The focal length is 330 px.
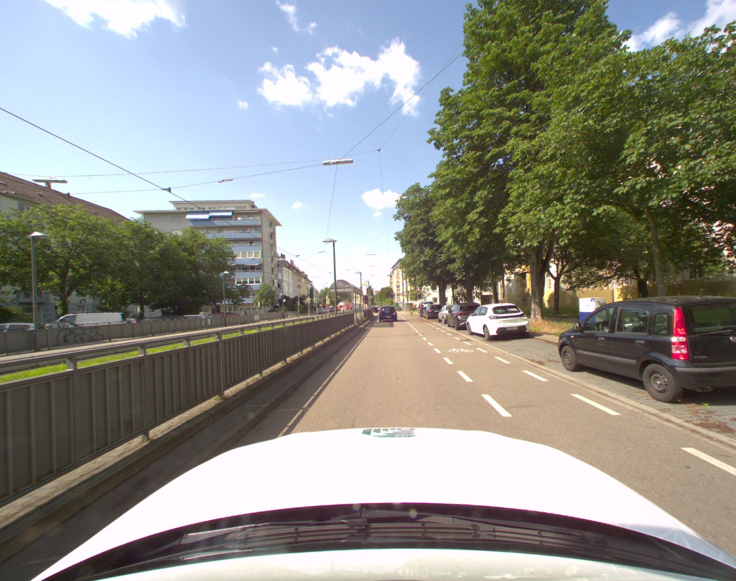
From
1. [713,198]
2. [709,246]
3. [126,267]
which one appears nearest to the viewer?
[713,198]

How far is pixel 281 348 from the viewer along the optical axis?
23.9 ft

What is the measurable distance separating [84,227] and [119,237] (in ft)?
19.7

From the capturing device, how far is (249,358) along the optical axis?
5.69 m

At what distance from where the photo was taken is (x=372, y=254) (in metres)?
44.6

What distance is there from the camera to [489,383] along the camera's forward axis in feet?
20.0

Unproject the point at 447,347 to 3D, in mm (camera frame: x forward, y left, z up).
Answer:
(11422, -2856, -2015)

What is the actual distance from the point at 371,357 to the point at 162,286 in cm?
3436

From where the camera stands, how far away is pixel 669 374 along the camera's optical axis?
442cm

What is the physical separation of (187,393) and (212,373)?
592 millimetres

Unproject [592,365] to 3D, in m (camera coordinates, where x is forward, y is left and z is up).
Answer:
(6.03, -4.32, -1.43)

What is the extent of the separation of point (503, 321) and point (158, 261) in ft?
118

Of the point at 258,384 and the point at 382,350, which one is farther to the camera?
the point at 382,350

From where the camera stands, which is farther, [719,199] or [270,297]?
[270,297]

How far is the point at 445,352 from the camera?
10.2 meters

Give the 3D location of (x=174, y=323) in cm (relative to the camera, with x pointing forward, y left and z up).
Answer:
(2162, 1237, -212)

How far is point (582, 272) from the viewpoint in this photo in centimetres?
2600

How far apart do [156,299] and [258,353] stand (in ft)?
120

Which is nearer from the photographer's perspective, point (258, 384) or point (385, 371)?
point (258, 384)

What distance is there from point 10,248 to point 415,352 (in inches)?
1254

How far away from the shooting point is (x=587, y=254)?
2149 cm

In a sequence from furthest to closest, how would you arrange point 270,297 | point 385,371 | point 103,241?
point 270,297
point 103,241
point 385,371

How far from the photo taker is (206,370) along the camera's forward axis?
14.2ft
